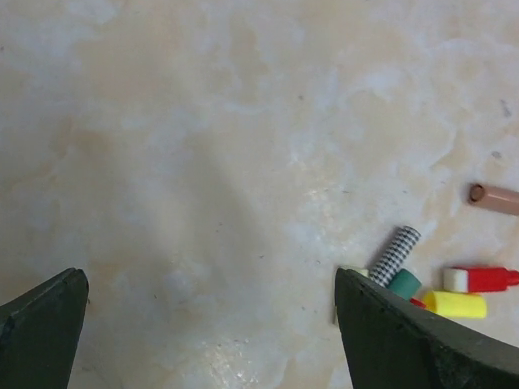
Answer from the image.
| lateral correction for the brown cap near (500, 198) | right |
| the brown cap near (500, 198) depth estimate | 0.220 meters |
